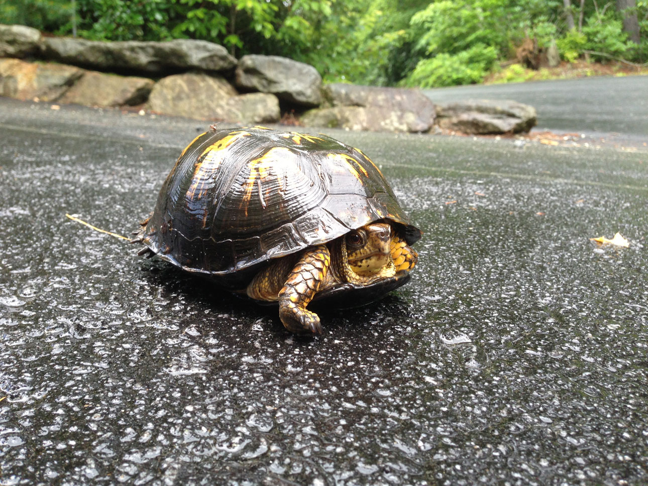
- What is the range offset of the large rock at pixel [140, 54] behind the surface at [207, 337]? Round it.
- 2.3 metres
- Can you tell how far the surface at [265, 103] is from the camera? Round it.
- 3.0 metres
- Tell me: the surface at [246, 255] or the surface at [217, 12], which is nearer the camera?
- The surface at [246, 255]
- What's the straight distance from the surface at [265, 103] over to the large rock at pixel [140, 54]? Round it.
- 0.7 metres
